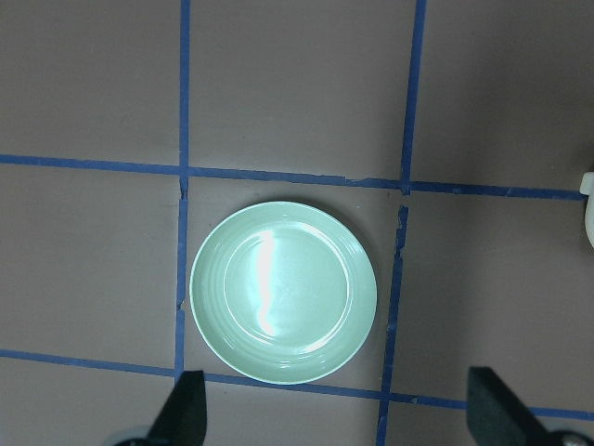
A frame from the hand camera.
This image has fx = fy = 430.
Input: how far do I still have to push forward to be even with the green plate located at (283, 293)
A) 125 mm B) 320 mm C) 200 mm D) 513 mm
Output: B
Input: left or right for the green plate
A) right B) left
Output: B
